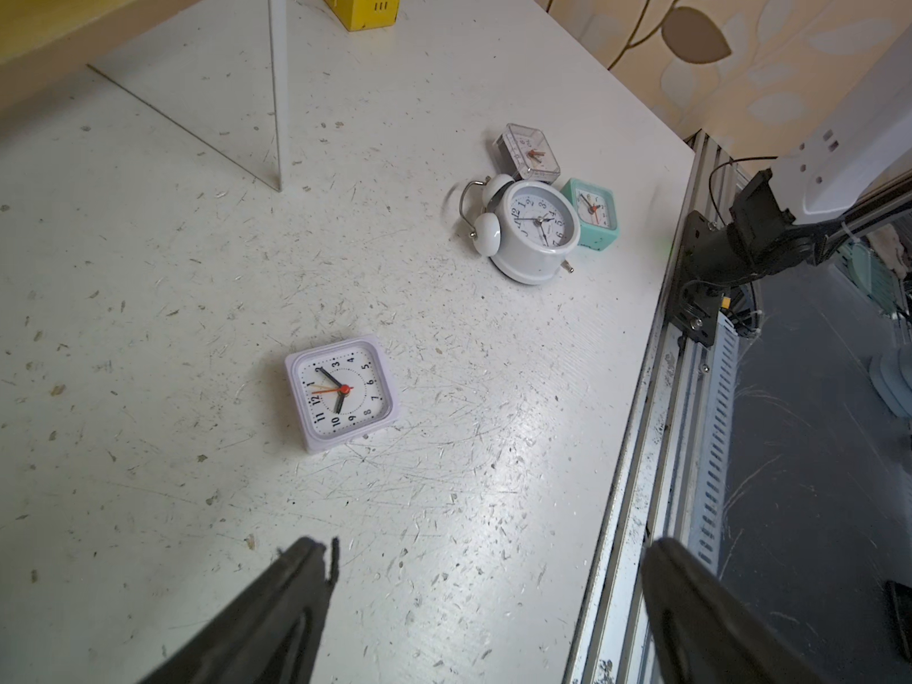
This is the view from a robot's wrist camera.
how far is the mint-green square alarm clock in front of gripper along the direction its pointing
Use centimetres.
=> 38.3
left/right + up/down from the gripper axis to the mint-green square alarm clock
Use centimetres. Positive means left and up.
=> -11.9, 2.7
